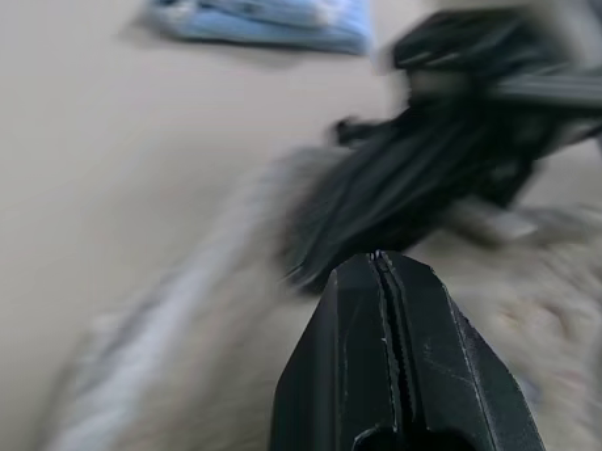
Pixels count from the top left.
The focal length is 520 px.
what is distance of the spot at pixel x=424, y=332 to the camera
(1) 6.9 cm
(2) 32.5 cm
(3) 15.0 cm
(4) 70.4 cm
1
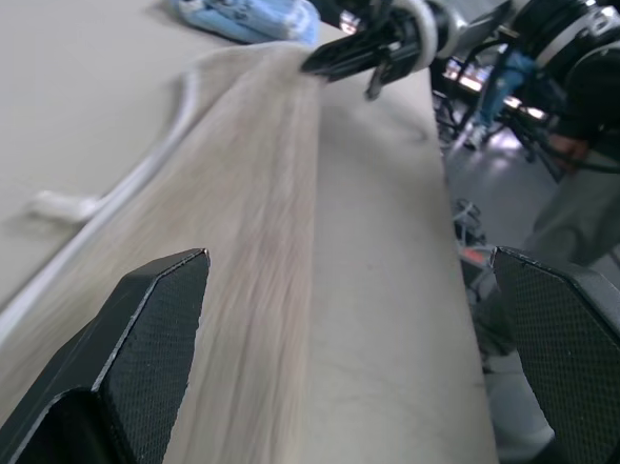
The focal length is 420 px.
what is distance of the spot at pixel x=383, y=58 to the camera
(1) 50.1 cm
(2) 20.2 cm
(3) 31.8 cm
3
